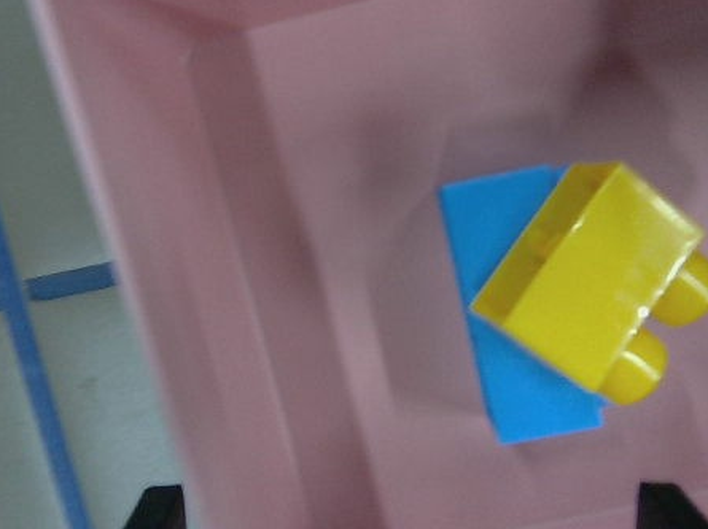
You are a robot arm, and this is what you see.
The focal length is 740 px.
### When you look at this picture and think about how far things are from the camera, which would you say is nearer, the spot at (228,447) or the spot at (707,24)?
The spot at (228,447)

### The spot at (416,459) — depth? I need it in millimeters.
307 mm

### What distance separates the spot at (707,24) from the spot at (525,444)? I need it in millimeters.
180 mm

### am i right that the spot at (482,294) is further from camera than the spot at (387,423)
Nope

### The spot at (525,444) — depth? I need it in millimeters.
304 mm

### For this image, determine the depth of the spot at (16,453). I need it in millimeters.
315 mm

